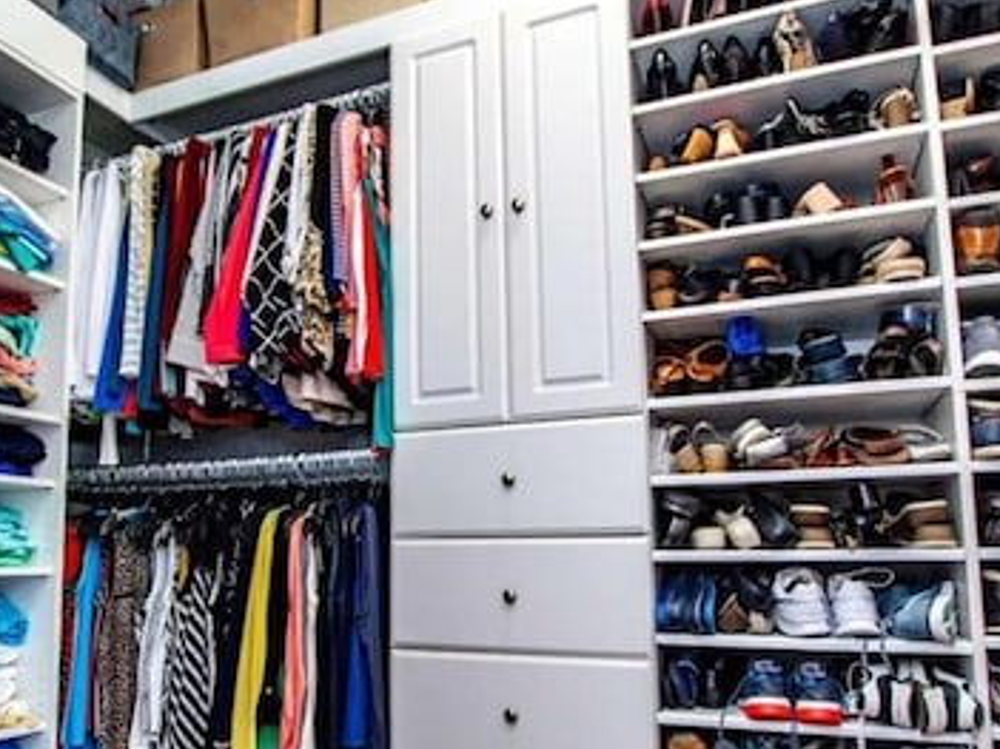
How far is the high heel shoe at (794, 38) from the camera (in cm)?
165.2
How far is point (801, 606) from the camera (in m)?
1.569
